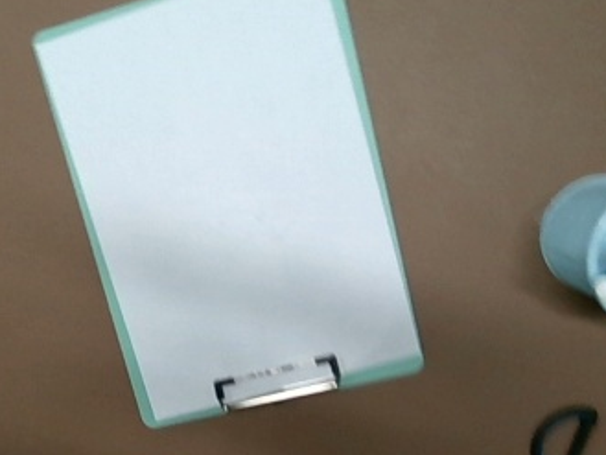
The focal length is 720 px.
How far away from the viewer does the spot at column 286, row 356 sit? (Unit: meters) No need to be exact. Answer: 0.54 m.
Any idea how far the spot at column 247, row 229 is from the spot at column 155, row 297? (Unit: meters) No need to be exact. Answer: Close to 0.09 m.
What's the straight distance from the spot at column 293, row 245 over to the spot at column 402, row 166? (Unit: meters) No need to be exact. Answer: Close to 0.10 m.
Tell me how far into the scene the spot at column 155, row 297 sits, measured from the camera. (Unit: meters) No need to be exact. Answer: Close to 0.54 m.
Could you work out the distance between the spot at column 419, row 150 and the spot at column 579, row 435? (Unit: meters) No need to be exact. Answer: About 0.24 m, straight-line.
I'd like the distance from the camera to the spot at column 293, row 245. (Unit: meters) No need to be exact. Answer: It's 0.53 m away.
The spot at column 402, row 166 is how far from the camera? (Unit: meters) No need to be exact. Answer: Approximately 0.53 m.
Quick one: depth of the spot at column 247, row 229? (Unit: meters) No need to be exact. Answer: The depth is 0.53 m.
